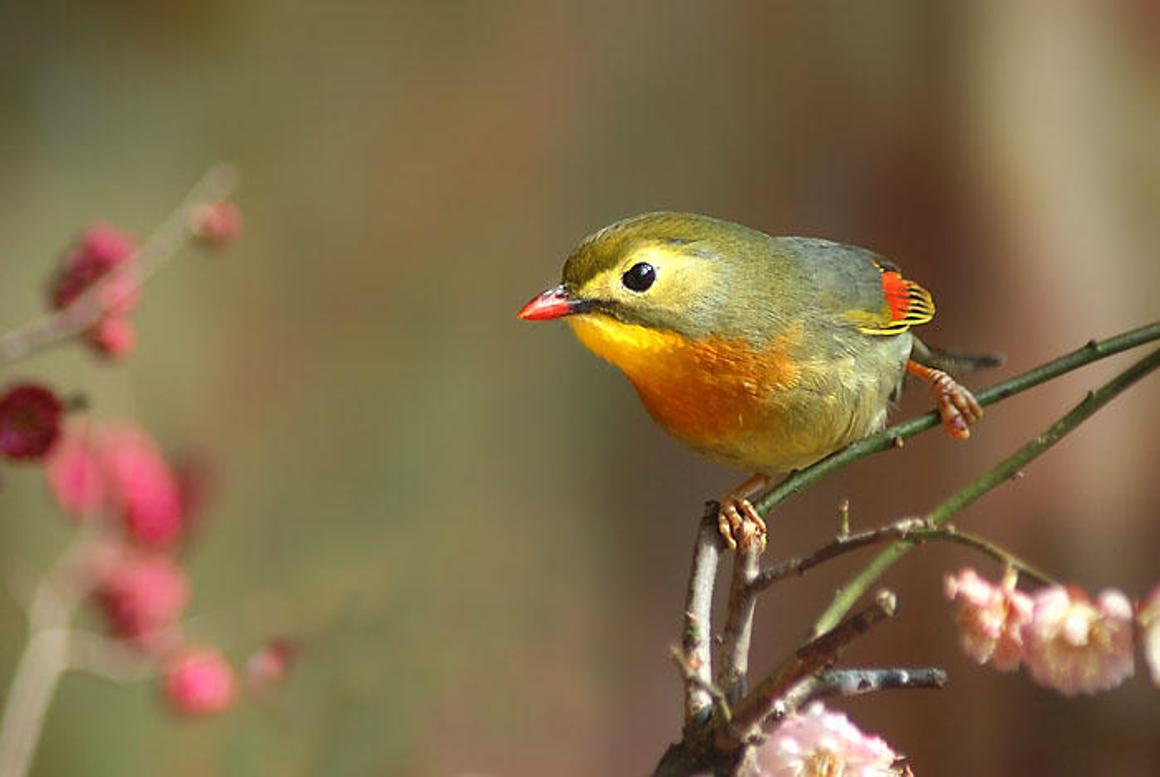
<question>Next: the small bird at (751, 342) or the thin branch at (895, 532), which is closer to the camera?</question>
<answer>The thin branch</answer>
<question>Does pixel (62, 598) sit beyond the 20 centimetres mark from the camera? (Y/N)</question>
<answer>Y</answer>
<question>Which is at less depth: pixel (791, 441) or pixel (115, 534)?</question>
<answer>Pixel (791, 441)</answer>
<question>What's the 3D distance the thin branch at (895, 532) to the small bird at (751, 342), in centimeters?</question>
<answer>Approx. 8.8 centimetres</answer>
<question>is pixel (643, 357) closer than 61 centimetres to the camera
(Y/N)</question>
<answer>Y</answer>
